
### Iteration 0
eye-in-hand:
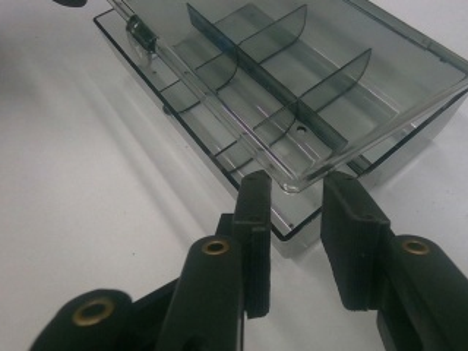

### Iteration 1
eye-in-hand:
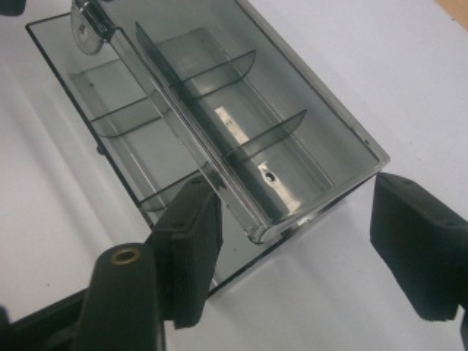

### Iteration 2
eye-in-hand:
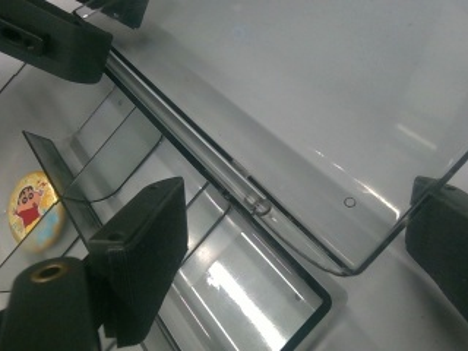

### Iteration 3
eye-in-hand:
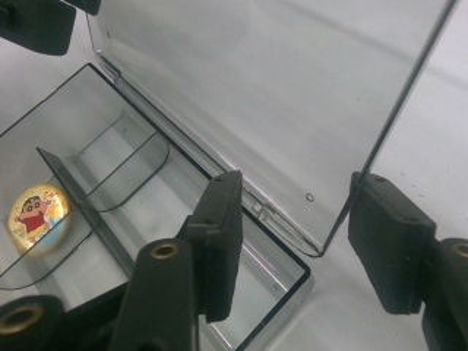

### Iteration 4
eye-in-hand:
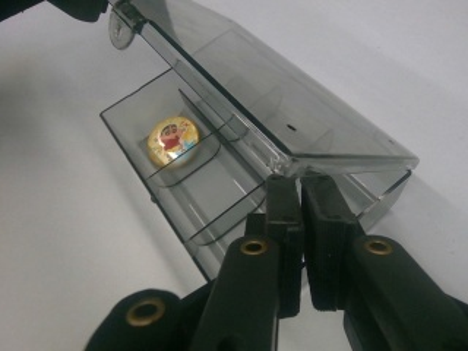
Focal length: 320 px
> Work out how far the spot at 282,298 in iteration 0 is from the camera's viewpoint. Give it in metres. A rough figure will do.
roughly 0.15 metres
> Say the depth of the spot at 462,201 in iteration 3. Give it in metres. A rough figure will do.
roughly 0.15 metres
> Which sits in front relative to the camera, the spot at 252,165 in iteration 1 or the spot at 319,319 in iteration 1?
the spot at 319,319 in iteration 1
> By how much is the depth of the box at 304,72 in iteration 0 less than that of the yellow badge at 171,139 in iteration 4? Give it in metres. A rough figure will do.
0.04 metres
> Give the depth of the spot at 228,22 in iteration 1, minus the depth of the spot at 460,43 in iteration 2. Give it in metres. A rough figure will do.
0.12 metres
